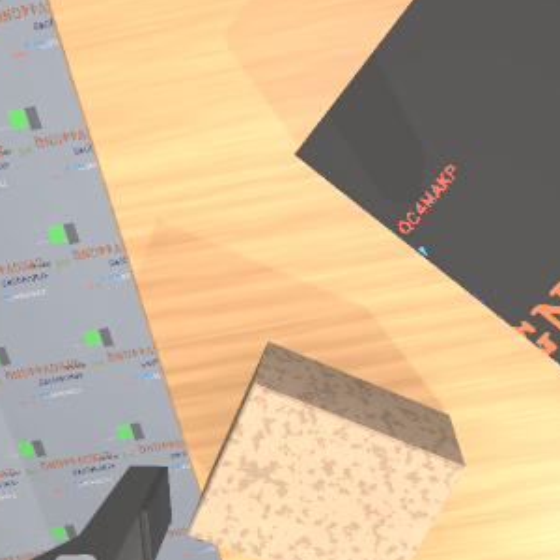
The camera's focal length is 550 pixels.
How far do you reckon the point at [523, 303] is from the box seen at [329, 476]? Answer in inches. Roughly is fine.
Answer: 3 inches.
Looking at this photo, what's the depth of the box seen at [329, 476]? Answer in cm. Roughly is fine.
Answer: 17 centimeters.
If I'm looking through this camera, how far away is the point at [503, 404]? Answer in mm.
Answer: 186 millimeters.
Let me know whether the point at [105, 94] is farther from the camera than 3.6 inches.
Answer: Yes.
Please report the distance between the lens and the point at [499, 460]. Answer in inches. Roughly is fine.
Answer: 8 inches.
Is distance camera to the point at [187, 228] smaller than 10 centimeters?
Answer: No.
